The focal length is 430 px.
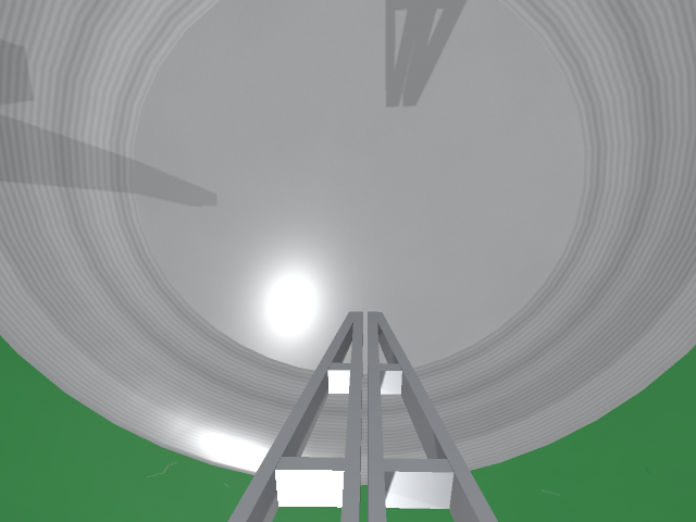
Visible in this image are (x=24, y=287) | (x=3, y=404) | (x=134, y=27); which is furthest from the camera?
(x=3, y=404)

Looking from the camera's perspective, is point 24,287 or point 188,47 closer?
point 188,47

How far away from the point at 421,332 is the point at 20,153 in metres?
0.135

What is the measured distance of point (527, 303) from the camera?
0.153 metres

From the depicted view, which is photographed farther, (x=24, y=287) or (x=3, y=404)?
(x=3, y=404)

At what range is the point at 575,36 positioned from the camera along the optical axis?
0.346 ft

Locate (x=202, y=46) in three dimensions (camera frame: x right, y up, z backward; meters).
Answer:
(-0.037, 0.054, -0.110)

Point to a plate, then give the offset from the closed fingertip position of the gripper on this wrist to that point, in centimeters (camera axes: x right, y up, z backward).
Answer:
(355, 183), offset (-0.2, 3.7, -2.9)

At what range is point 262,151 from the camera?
0.408 feet

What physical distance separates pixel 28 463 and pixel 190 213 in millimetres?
173

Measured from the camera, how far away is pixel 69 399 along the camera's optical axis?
0.188 m

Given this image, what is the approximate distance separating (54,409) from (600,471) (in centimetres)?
26.2

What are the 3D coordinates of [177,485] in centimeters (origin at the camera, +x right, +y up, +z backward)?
(-8.7, -11.5, -22.3)

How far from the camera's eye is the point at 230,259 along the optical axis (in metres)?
0.144

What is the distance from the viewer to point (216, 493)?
22.6 centimetres

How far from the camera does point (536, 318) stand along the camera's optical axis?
154mm

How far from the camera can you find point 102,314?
0.147m

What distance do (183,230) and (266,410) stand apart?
8.1cm
